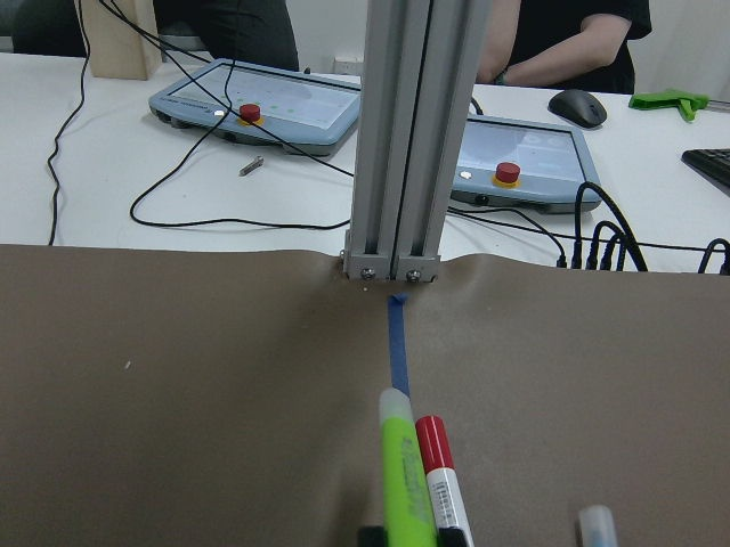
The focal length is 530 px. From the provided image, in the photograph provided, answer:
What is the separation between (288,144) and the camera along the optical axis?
27.83 inches

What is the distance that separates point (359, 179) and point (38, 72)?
840 mm

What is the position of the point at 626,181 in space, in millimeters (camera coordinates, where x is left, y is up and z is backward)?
(-381, 131, -766)

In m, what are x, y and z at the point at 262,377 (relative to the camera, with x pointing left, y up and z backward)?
(0.060, -0.063, -0.311)

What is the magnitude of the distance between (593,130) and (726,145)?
0.23 metres

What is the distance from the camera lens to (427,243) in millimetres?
361

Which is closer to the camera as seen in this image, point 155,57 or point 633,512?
point 633,512

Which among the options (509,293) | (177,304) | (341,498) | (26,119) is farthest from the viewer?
(26,119)

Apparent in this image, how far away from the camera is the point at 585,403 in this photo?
1.036 feet

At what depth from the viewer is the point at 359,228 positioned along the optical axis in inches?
13.84

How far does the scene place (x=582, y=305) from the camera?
384mm

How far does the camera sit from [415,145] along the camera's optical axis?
1.035ft

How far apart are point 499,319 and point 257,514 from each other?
0.20 meters

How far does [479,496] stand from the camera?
10.45 inches

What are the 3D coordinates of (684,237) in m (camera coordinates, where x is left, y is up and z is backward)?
(-0.405, 0.043, -0.665)

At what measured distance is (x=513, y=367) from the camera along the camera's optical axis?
333 millimetres

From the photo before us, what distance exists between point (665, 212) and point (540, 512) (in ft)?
1.92

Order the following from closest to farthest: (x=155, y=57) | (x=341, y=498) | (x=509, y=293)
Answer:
(x=341, y=498) < (x=509, y=293) < (x=155, y=57)

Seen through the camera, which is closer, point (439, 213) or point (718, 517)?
point (718, 517)

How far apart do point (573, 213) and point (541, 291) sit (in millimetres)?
334

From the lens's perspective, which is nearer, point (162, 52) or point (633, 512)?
point (633, 512)

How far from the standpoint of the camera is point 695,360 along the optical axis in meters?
0.35

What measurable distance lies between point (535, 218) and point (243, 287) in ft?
1.41
